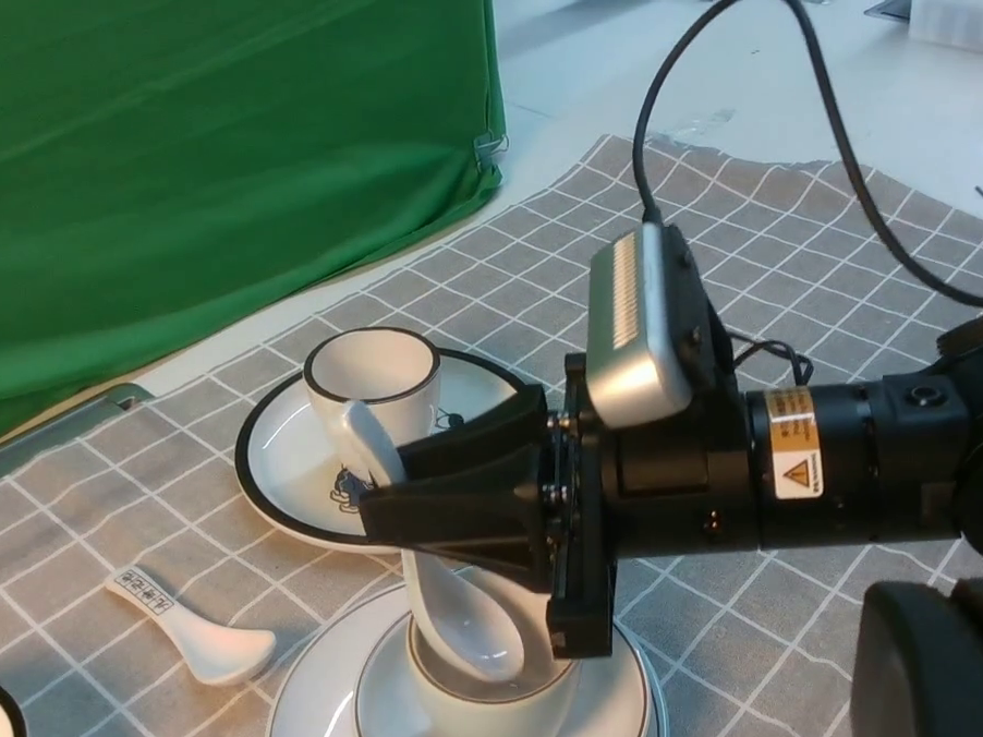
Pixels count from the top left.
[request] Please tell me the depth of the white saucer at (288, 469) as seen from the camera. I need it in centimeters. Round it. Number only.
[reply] 60
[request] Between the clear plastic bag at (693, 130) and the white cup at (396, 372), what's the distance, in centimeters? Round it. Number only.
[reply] 59
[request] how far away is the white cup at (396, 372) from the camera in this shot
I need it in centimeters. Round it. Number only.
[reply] 58
